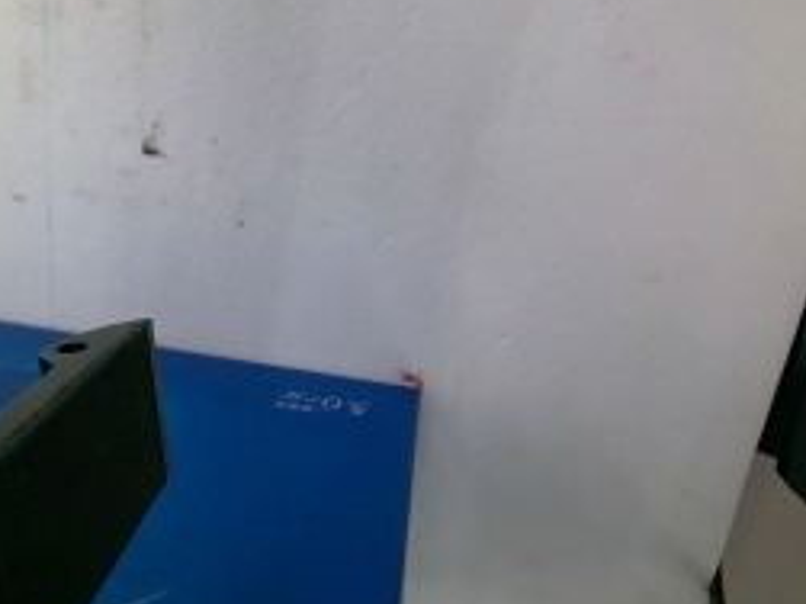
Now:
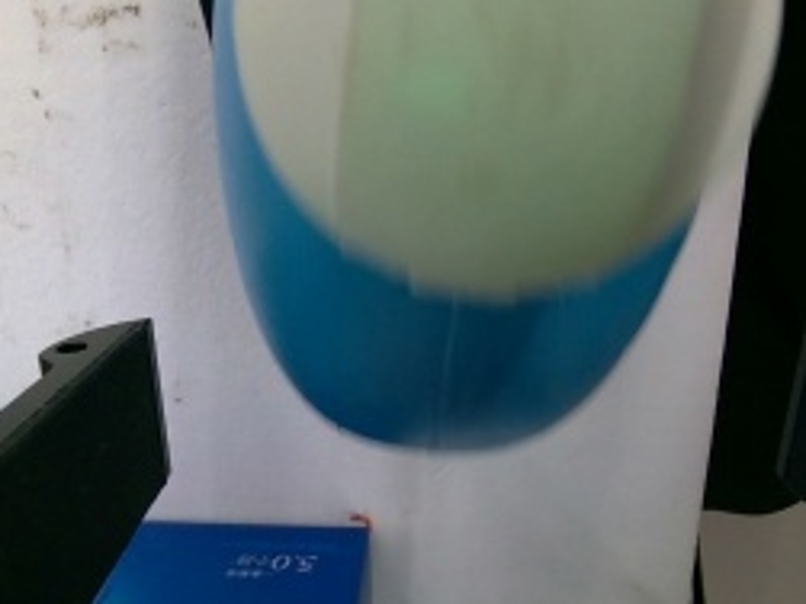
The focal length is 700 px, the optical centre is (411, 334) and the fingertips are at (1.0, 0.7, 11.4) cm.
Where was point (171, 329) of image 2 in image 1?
[243, 143]
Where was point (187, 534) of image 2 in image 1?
[236, 367]
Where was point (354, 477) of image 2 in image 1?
[412, 332]
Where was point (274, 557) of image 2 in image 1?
[325, 397]
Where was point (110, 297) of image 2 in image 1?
[185, 98]
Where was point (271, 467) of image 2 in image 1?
[327, 309]
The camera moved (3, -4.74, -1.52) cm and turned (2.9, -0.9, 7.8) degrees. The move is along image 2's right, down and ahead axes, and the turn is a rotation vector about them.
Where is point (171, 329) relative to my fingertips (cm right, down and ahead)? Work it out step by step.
Match in image 1: (243, 143)
Lens distortion: small
Corrected for the turn = (243, 143) rotated by (-2.9, 0.9, -7.8) degrees = (235, 204)
Parallax in y = 204 - 329 = -125 px
Pixels from centre = 204 - 334 = -130 px
Depth = (focal length · move down - pixels from centre · move ahead) / parallax = (700 · (-4.74) - (-130) · (-1.52)) / (-125) = (-3318 - 197.6) / (-125) = -3515.6 / (-125) = 28.1 cm
Right of the camera = (x - centre x) · depth / focal length = (171 - 411) · 28.1 / 700 = -9.6 cm
Down from the camera = (y - centre y) · depth / focal length = (329 - 334) · 28.1 / 700 = -0.2 cm
Offset = (right, down, depth) - fingertips = (-9.6, -0.2, 28.1) - (1.0, 0.7, 11.4) = (-10.6, -0.9, 16.7) cm
Is that point where the fingertips would close? no
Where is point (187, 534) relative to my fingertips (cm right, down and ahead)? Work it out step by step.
Match in image 1: (236, 367)
Lens distortion: small
Corrected for the turn = (236, 367) rotated by (-2.9, 0.9, -7.8) degrees = (255, 425)
Parallax in y = 425 - 534 = -109 px
Pixels from centre = 425 - 334 = 91 px
Depth = (focal length · move down - pixels from centre · move ahead) / parallax = (700 · (-4.74) - 91 · (-1.52)) / (-109) = (-3318 - (-138.32)) / (-109) = -3179.68 / (-109) = 29.2 cm
Right of the camera = (x - centre x) · depth / focal length = (187 - 411) · 29.2 / 700 = -9.3 cm
Down from the camera = (y - centre y) · depth / focal length = (534 - 334) · 29.2 / 700 = 8.3 cm
Offset = (right, down, depth) - fingertips = (-9.3, 8.3, 29.2) - (1.0, 0.7, 11.4) = (-10.3, 7.6, 17.8) cm
Is that point where the fingertips would close? no
